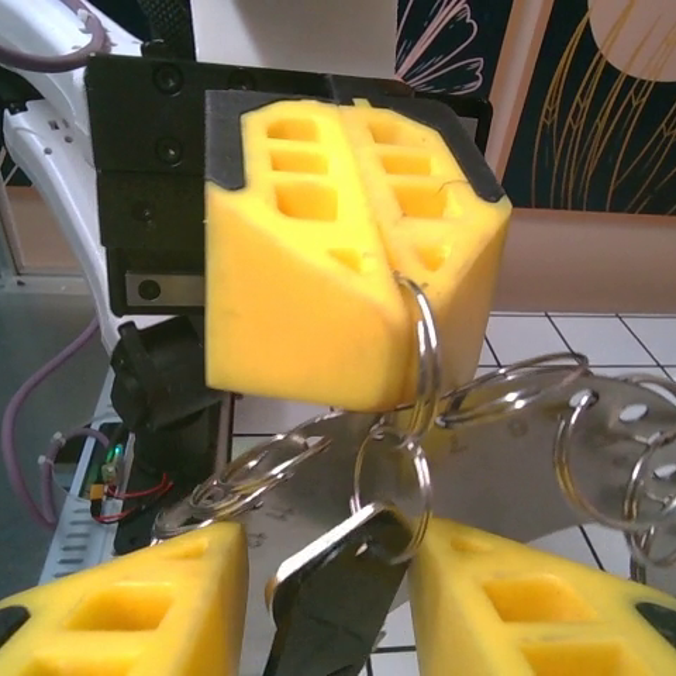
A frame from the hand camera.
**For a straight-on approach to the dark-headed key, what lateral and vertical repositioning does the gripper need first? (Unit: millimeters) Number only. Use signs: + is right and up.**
0, -3

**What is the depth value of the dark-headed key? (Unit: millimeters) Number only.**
86

